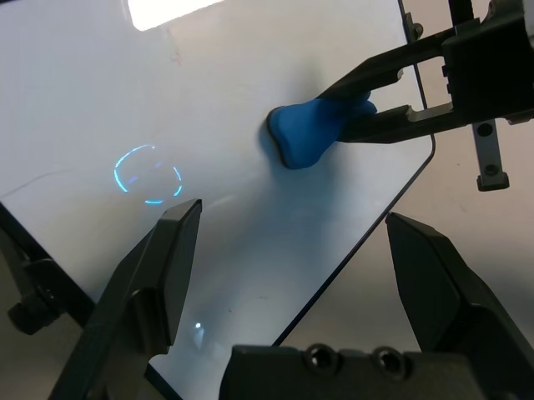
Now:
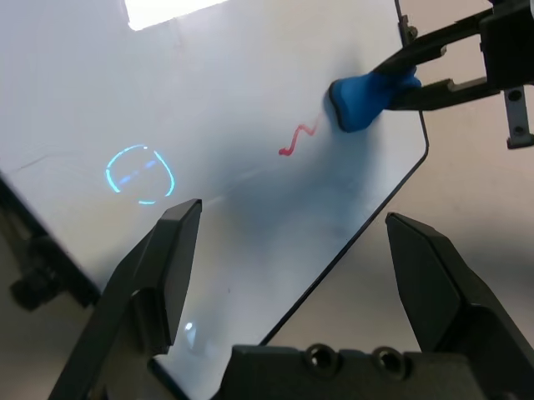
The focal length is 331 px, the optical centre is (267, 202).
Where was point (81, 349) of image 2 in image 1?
on the gripper
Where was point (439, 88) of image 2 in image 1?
moved
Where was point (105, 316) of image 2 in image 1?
on the gripper
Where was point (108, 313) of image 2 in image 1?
on the gripper
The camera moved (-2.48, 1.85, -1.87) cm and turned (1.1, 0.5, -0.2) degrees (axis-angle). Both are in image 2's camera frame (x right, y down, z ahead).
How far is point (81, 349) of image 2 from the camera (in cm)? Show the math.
Same point in image 1: it moves with the camera, so can't triangulate
Depth by eye ≈ 6.2 cm
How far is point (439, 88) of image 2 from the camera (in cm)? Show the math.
Same point in image 1: it moved, so can't triangulate
Depth by eye ≈ 23.0 cm
